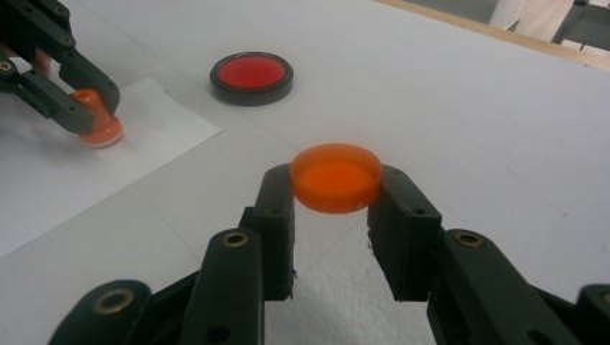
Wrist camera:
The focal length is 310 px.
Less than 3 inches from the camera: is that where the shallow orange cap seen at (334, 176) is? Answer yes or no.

No.

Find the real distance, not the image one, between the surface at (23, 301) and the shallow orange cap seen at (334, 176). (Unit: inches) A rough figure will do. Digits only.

6

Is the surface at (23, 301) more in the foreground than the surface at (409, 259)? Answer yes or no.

No.

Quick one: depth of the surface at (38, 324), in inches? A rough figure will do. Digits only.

5

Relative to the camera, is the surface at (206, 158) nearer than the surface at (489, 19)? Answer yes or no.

Yes.

